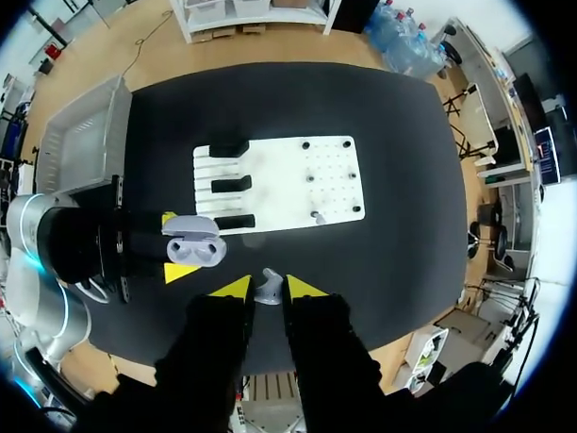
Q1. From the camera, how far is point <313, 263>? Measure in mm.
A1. About 345 millimeters

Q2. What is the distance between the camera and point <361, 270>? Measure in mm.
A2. About 357 millimeters

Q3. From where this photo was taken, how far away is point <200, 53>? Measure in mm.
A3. About 1014 millimeters

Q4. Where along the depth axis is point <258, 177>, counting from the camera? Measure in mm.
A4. About 326 millimeters

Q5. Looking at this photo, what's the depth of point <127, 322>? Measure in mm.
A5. About 292 millimeters

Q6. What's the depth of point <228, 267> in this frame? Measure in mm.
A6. About 327 millimeters

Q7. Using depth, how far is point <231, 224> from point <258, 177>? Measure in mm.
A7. About 91 millimeters

